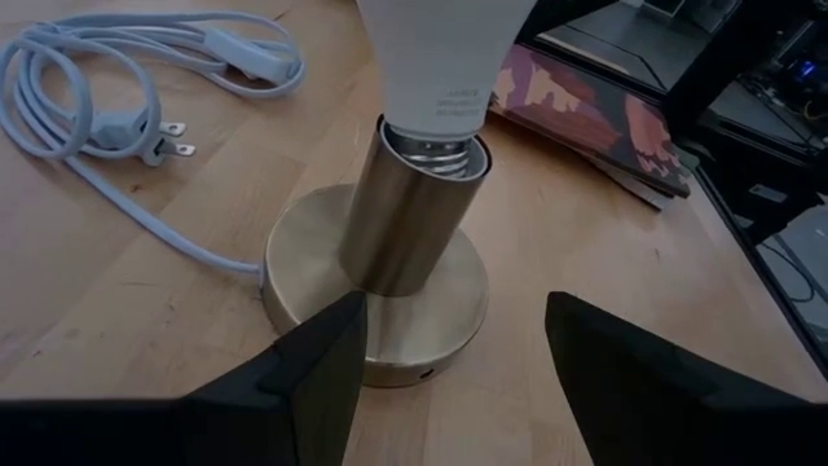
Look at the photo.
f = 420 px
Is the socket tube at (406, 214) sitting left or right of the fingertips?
Pretty sure it's left.
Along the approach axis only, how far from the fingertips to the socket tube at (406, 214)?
Around 3.5 centimeters to go.
